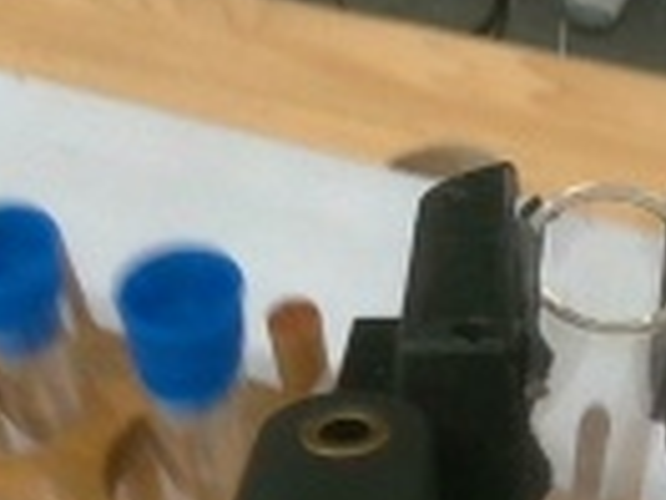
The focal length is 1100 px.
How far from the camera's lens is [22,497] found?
0.578ft

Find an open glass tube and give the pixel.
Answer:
(597, 335)

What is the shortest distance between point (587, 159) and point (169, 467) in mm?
231

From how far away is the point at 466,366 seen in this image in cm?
7.3

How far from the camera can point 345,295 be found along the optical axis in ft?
1.01

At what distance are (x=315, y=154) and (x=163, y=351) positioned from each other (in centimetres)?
21.3

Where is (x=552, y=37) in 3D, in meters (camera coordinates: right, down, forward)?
(0.295, -0.283, 1.429)

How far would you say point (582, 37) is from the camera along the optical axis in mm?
1410

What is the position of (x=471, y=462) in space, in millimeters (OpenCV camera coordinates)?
(10, 15, 76)

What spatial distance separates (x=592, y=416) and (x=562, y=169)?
0.29m

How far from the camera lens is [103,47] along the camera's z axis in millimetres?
439

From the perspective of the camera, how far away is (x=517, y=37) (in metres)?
1.44

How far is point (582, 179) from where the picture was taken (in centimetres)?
35.7

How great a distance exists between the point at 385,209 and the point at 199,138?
71 mm

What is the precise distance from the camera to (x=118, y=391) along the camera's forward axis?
0.612 ft

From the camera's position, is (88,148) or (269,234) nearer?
(269,234)

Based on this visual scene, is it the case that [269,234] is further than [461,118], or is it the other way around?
[461,118]
